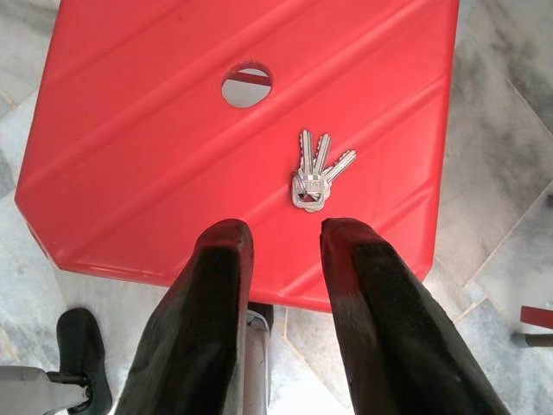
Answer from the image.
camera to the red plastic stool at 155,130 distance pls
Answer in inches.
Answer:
Around 9 in.
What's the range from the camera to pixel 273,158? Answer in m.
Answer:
Around 0.21 m.
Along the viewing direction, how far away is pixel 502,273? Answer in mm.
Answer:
Around 650 mm.
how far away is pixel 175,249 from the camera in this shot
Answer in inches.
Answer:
Around 8 in.
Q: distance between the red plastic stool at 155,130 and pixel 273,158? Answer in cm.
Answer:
Around 8 cm.
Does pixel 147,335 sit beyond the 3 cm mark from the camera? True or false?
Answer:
True.
